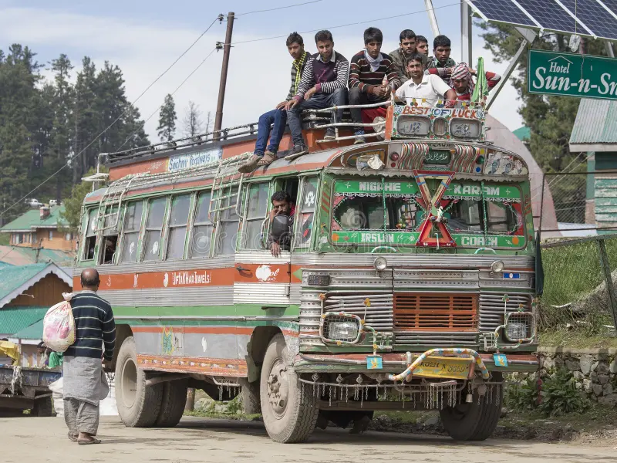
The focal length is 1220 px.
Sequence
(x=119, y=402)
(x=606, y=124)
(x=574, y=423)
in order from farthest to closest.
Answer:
(x=606, y=124) → (x=119, y=402) → (x=574, y=423)

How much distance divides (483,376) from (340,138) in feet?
9.64

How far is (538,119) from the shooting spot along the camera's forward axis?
4862 centimetres

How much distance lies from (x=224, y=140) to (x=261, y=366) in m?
3.36

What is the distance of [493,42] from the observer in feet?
167

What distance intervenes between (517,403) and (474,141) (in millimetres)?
4492

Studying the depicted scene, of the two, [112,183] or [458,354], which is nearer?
[458,354]

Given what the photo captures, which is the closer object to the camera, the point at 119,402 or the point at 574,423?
the point at 574,423

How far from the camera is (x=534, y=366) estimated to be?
12688 mm

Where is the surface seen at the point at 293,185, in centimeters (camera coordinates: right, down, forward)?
(-16, -50, 1329)

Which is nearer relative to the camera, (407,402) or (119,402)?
(407,402)

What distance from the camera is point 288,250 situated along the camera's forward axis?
42.4ft

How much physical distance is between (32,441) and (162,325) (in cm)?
319

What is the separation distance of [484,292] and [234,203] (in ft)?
11.0

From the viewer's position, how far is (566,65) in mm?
14836

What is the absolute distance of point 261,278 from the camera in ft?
43.0

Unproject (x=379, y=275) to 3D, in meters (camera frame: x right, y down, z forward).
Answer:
(0.72, 0.44, 12.25)

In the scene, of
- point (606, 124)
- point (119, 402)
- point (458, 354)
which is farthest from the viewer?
point (606, 124)

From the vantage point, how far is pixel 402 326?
12.3m

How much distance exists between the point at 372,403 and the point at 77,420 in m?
3.03

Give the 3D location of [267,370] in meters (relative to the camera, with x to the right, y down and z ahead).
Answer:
(-0.45, 1.51, 13.26)

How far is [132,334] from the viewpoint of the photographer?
1728 cm

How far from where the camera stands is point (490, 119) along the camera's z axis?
2819 cm
